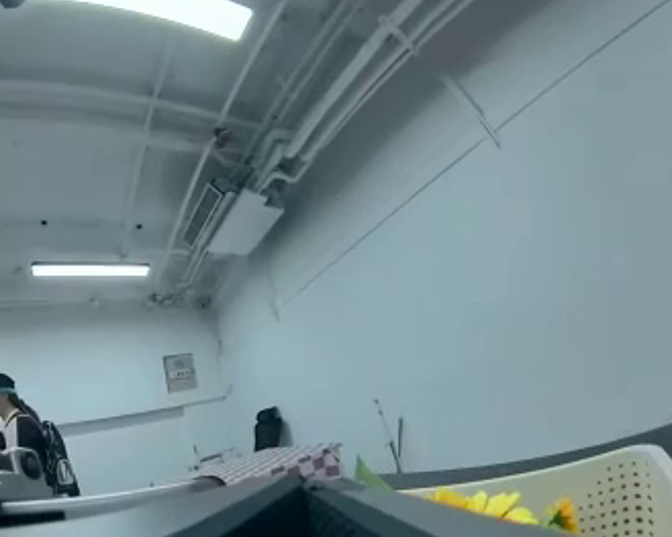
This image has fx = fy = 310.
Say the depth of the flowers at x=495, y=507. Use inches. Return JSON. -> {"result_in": 7.0}
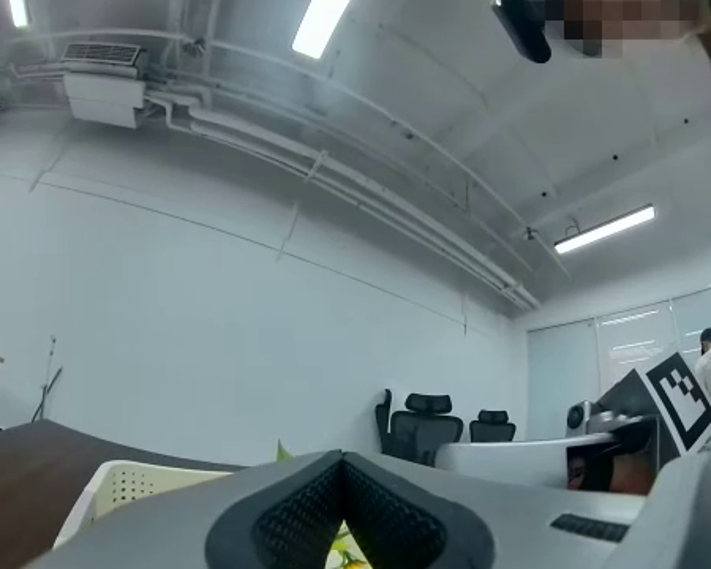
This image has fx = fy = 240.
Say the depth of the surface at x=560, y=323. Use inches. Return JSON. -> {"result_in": 111.9}
